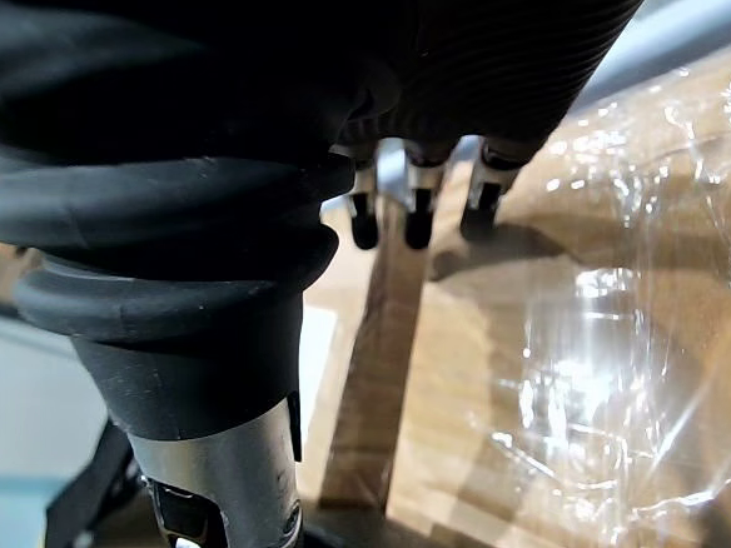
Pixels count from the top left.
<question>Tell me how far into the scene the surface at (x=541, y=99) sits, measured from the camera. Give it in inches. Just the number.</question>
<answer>2.8</answer>
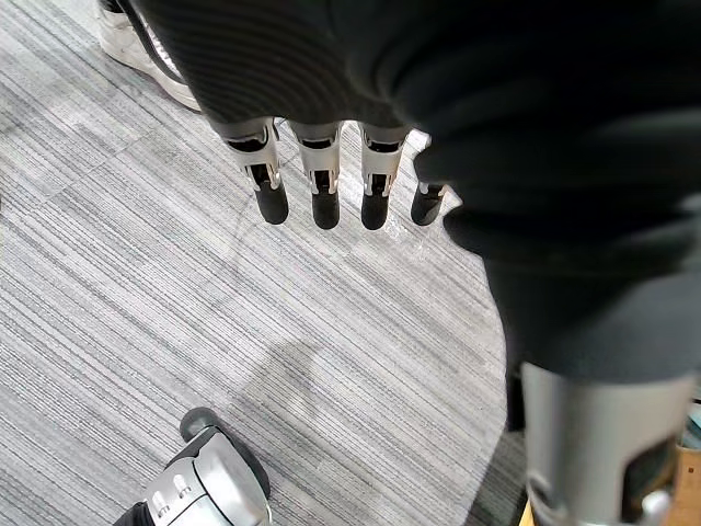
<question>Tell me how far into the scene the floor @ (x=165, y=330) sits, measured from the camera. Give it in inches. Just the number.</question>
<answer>21.1</answer>
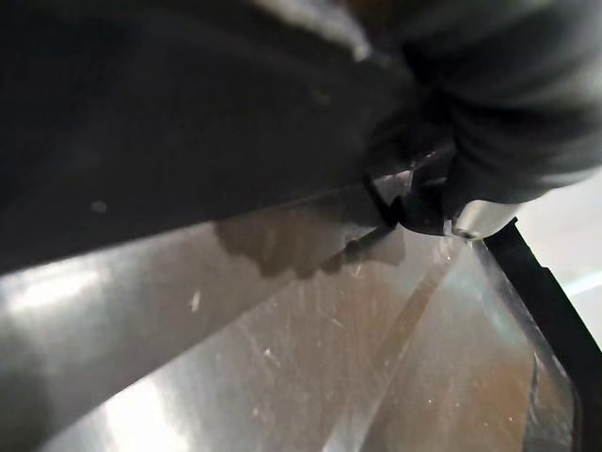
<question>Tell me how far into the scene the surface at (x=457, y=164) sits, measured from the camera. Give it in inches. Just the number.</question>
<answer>2.5</answer>
